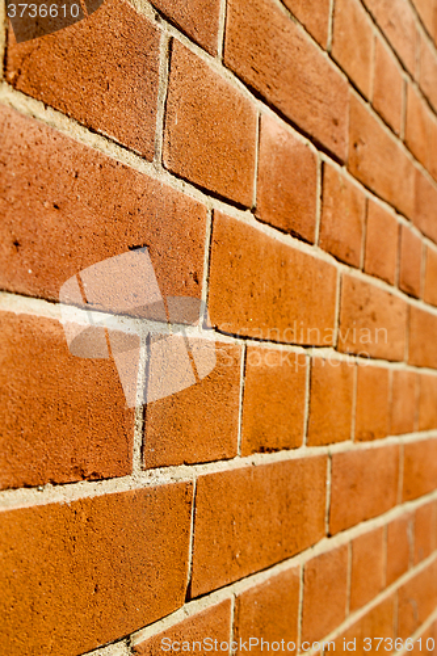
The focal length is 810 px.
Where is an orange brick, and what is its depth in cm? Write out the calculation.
Position in the image: (209, 129)
Edge pixels: (177, 41), (238, 202)
Size in pixels = √((238 - 177)² + (202 - 41)²) = 172 px
True size ≈ 9.5 cm
Distance = focal length · true size / size in pixels = 810 · 9.5 / 172 = 44.7 cm
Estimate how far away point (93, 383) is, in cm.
38.5
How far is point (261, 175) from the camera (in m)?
0.50
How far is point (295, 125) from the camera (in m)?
0.53
